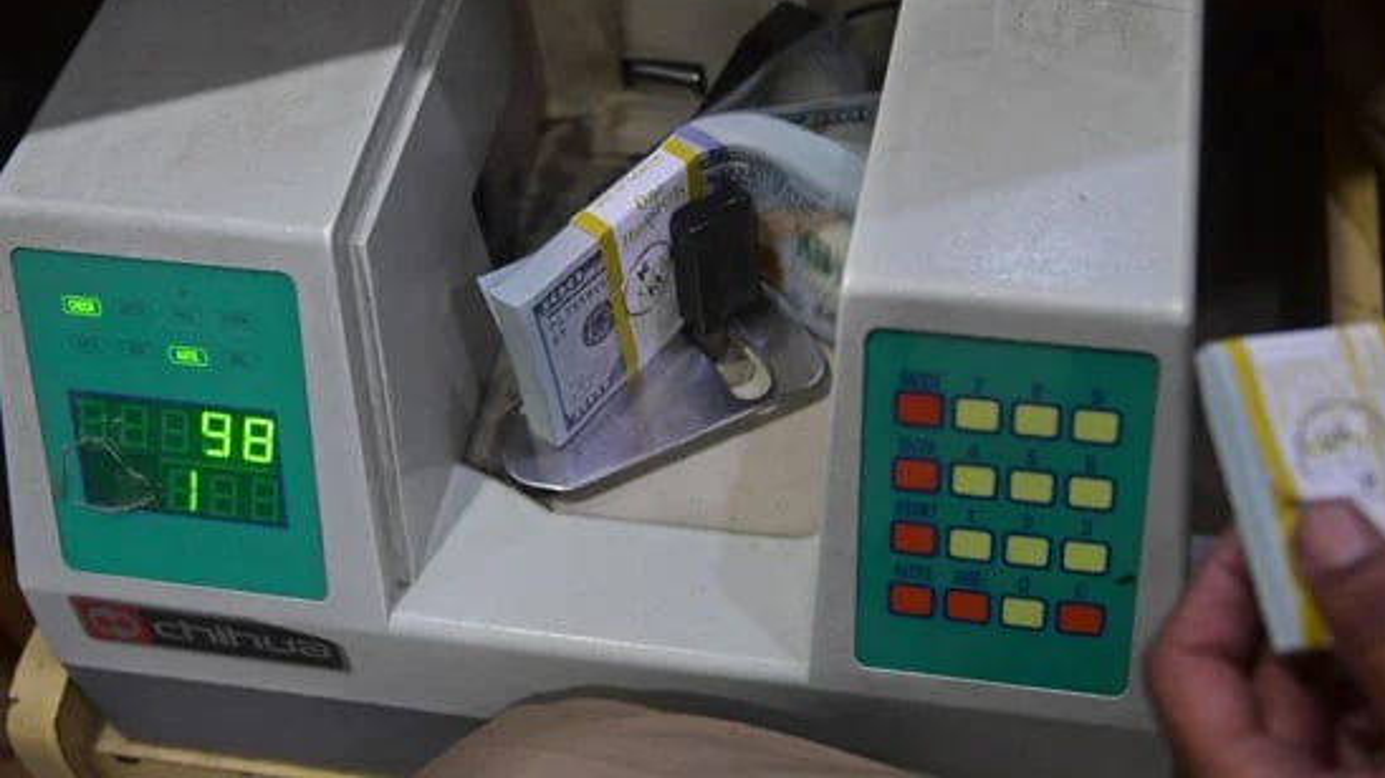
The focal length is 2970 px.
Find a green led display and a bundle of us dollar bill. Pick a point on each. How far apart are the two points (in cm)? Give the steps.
Green led display: pixel (173, 420), depth ≈ 84.7 cm
Bundle of us dollar bill: pixel (633, 271), depth ≈ 88.2 cm
Gap in the image plane ≈ 13.5 cm
Depth gap = 88.2 - 84.7 = 3.5 cm
Straight-line distance = √(gap in the image plane² + depth gap²) = √(13.5² + 3.5²) = 13.9 cm
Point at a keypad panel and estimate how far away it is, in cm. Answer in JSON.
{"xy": [1002, 508], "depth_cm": 81.7}
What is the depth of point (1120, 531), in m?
0.81
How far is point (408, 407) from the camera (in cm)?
85.4
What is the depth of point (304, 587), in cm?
85.4
